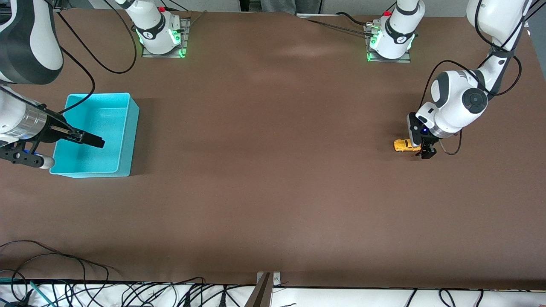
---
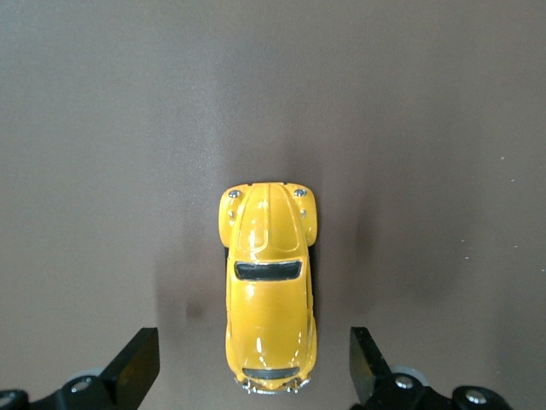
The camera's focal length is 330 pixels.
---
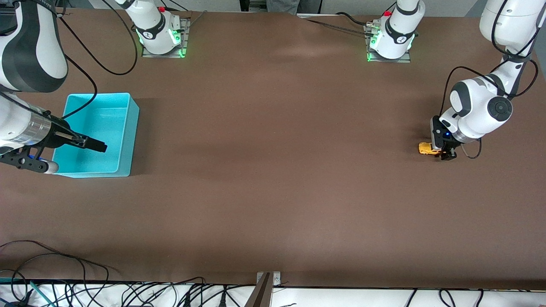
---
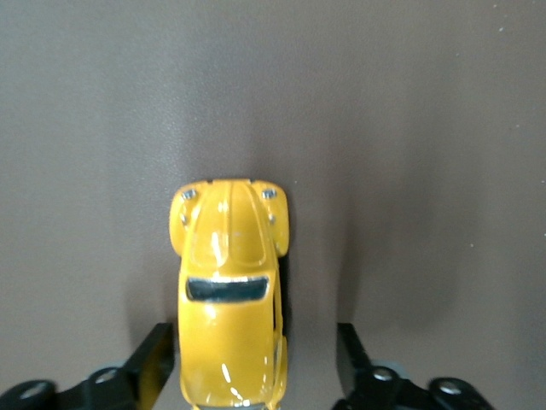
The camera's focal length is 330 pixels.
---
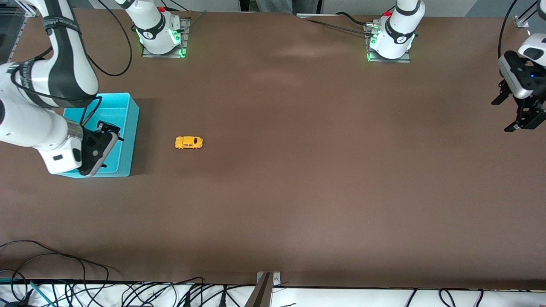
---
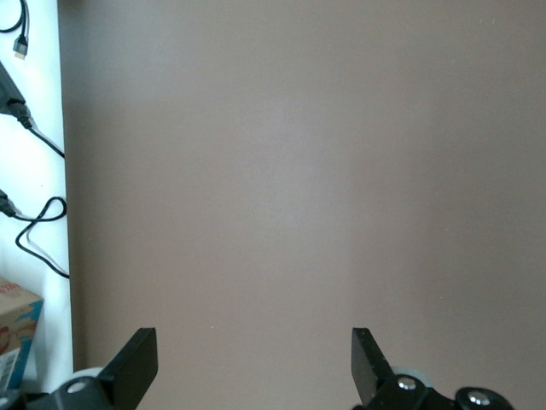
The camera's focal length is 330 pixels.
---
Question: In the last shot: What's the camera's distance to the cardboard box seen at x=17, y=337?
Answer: About 0.548 meters.

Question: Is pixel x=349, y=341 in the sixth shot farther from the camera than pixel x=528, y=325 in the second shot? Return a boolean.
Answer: True

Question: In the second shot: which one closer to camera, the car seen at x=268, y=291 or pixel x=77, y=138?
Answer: The car seen at x=268, y=291.

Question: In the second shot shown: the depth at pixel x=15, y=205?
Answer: About 0.171 meters.

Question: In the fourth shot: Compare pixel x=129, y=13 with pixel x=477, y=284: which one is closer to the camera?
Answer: Pixel x=129, y=13.

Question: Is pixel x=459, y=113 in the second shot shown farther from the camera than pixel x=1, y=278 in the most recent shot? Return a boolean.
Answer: False

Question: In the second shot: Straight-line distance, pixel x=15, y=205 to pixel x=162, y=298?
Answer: About 0.090 meters.

